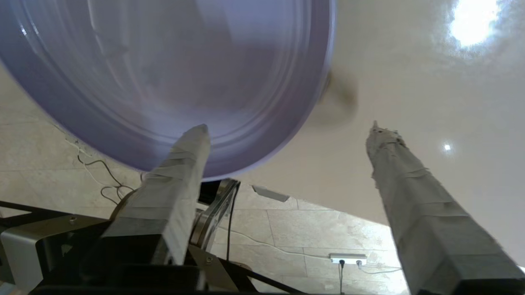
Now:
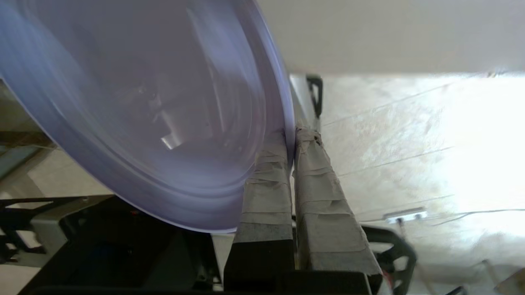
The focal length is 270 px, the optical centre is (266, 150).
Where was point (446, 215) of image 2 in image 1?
[381, 266]
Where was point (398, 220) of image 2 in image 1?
[341, 261]
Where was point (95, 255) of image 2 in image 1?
out of view
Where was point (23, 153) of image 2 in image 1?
out of view
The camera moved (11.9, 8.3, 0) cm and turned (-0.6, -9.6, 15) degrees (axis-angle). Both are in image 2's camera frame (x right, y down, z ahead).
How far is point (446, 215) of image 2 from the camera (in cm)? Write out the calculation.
Same point in image 1: (381, 266)
Lens distortion: small
Corrected for the turn = (381, 266) rotated by (0.6, 9.6, -15) degrees = (468, 231)
Disparity in x = 468 - 446 = 22 px
Pixels from centre = 468 - 266 = 202 px
Depth = (focal length * move right - pixels from centre * move ahead) / disparity = (270 * 11.9 - 202 * 0) / 22 = (3213 - 0) / 22 = 3213 / 22 = 146.0 cm
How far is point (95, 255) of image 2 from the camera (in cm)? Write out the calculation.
Same point in image 1: out of view, so can't triangulate
Estimated depth ~ 36.5 cm
